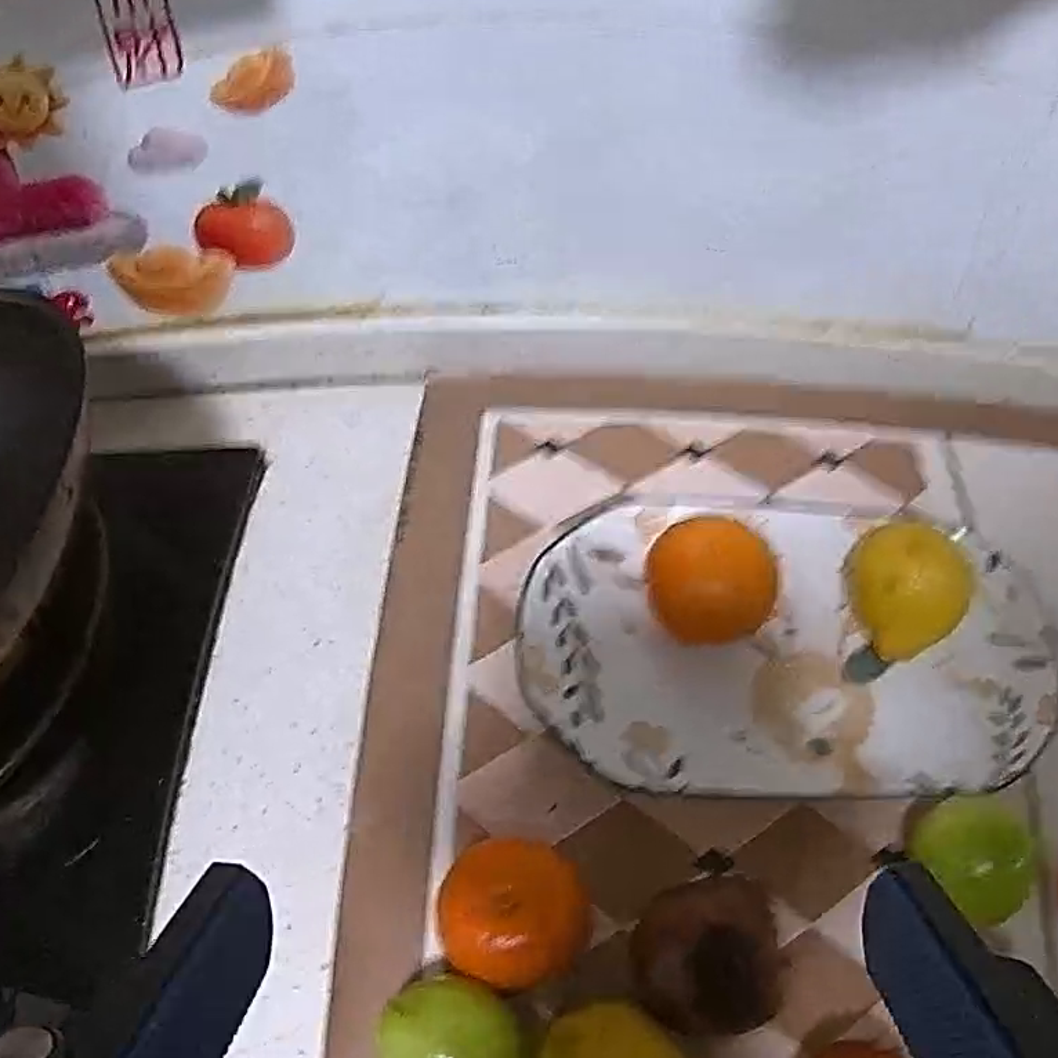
Input: Does the bright orange near column 514, row 903 measure wider than 30 mm across?
Output: yes
Input: The floral white plate near column 752, row 717 and the bright orange near column 514, row 903: which of them is farther from the lens? Reply in plain English.
Output: The floral white plate, by depth.
Input: Depth to the green fruit near column 453, row 1047, please. Give it in mm. Reply in plain English.
Output: 283 mm from the camera.
